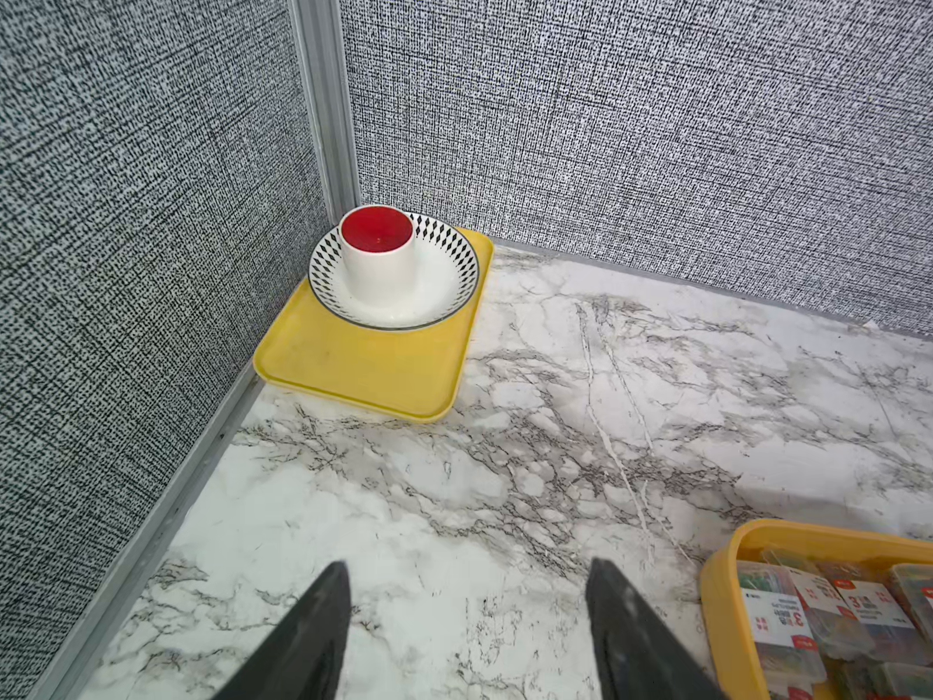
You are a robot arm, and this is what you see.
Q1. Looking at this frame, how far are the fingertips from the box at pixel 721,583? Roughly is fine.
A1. Roughly 31 centimetres.

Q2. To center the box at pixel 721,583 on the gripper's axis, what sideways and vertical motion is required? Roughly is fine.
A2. 20 centimetres right / 19 centimetres down.

